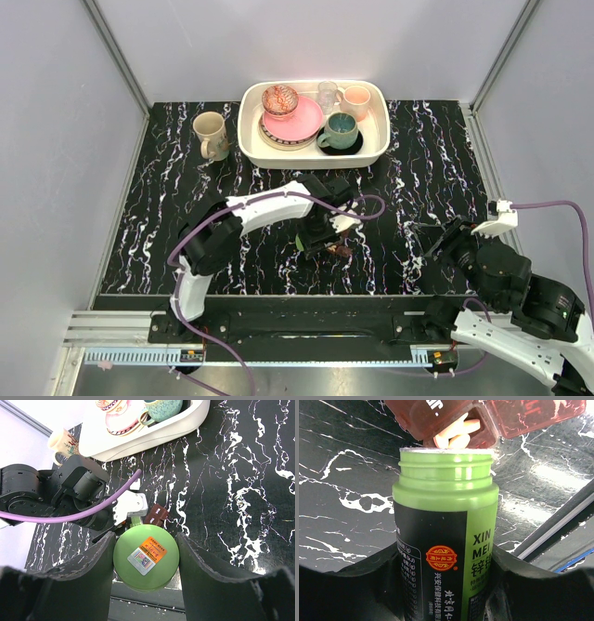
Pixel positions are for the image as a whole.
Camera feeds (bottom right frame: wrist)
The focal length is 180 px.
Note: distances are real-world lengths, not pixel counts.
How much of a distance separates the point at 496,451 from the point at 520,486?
4.4 cm

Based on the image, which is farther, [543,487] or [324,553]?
[324,553]

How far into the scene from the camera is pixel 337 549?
0.202 meters

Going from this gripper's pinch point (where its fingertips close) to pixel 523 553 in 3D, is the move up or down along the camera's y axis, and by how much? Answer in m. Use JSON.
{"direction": "down", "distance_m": 0.037}

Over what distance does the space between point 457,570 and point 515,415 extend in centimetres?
10.3

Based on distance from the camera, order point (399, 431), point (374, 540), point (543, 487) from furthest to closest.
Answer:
point (374, 540)
point (543, 487)
point (399, 431)

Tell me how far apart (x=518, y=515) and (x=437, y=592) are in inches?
5.29

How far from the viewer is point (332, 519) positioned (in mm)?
168

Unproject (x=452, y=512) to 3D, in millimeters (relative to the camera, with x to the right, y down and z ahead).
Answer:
(2, 0, 68)

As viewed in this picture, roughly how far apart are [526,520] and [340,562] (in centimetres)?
22.5

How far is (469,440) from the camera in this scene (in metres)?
0.116

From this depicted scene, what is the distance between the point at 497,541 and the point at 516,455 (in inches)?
4.37

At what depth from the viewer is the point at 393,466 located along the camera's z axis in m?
0.134

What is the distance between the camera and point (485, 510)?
73 mm

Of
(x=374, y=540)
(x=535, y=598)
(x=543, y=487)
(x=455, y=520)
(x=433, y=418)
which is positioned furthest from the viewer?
(x=374, y=540)

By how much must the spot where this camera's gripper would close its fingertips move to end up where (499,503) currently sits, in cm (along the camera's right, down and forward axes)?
(5.2, -2.7, 2.1)

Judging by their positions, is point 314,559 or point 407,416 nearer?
point 407,416

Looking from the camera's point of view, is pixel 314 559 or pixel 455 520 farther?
pixel 314 559

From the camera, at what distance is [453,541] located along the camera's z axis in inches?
2.83

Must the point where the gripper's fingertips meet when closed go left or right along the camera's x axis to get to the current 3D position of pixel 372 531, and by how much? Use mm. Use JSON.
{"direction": "left", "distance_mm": 75}

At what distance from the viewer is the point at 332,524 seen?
0.567ft

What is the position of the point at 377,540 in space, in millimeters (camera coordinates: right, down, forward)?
(-76, 31, 196)

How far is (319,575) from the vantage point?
32mm

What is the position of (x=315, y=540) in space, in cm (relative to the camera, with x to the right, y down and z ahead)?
(-13.9, 3.1, 18.8)

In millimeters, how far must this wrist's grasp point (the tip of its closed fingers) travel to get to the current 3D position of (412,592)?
69

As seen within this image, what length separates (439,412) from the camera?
90 mm

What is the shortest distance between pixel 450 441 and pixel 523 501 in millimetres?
97
